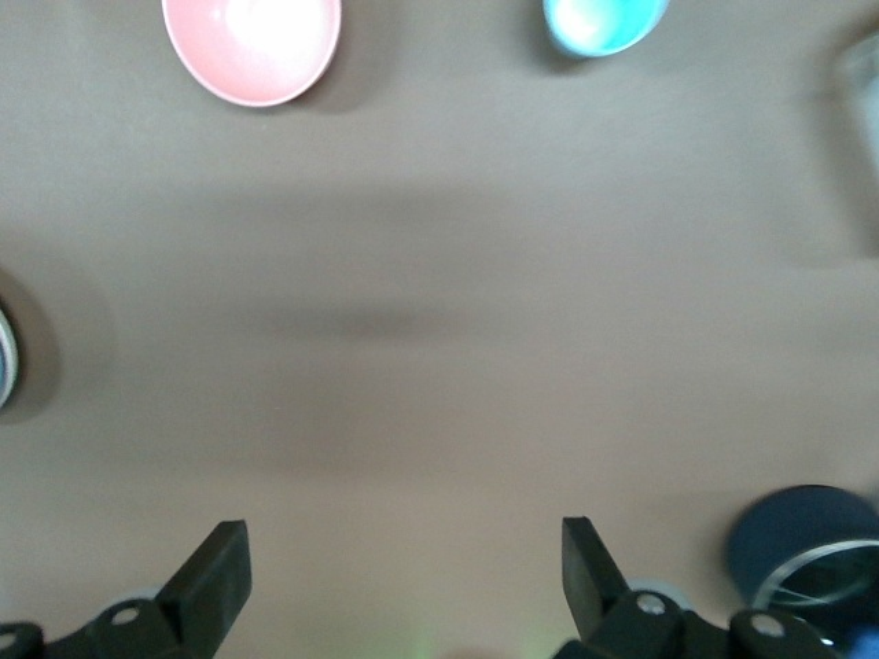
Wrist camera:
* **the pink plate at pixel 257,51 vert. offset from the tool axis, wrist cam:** 0.261 m up.
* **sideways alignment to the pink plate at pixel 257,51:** 0.142 m left.
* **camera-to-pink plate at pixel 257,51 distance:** 0.443 m.
